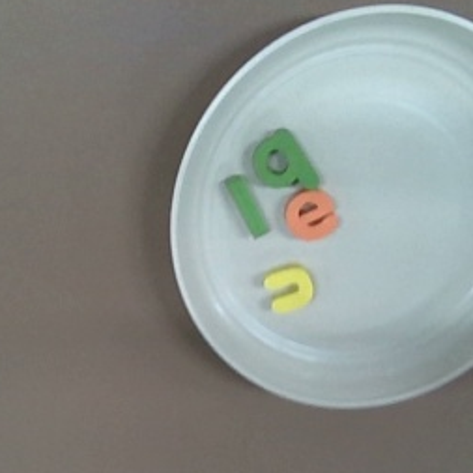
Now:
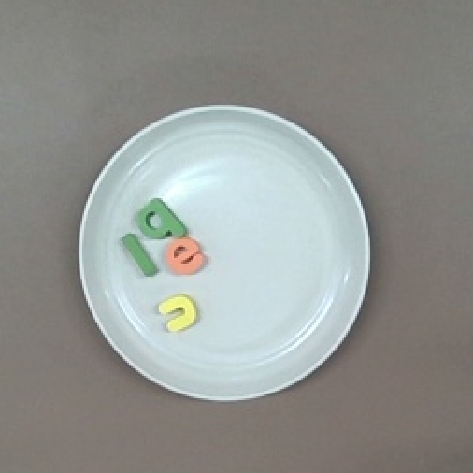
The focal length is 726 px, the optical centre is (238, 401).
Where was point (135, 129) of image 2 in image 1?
[266, 19]
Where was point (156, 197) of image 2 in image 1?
[282, 126]
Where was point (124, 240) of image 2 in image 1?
[228, 183]
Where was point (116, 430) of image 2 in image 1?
[178, 425]
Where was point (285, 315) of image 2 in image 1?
[423, 301]
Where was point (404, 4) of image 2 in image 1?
out of view
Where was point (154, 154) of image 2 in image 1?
[295, 64]
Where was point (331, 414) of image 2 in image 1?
[449, 419]
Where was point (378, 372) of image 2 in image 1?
out of view
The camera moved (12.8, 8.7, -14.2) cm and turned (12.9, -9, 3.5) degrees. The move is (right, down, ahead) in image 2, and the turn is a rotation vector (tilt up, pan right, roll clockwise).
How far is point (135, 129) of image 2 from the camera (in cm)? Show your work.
Match in image 1: (266, 19)
Lens distortion: small
Corrected for the turn = (266, 19) rotated by (-12.9, 9, -3.5) degrees = (358, 200)
Shift in x = 358 - 135 = 223 px
Pixels from centre = 358 - 238 = 120 px
Depth = (focal length * move right - pixels from centre * move ahead) / shift = (726 * 12.8 - 120 * (-14.2)) / 223 = (9292.8 - (-1704)) / 223 = 10996.8 / 223 = 49.3 cm
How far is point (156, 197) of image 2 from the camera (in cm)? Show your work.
Match in image 1: (282, 126)
Lens distortion: small
Corrected for the turn = (282, 126) rotated by (-12.9, 9, -3.5) degrees = (381, 292)
Shift in x = 381 - 156 = 225 px
Pixels from centre = 381 - 238 = 143 px
Depth = (focal length * move right - pixels from centre * move ahead) / shift = (726 * 12.8 - 143 * (-14.2)) / 225 = (9292.8 - (-2030.6)) / 225 = 11323.4 / 225 = 50.3 cm
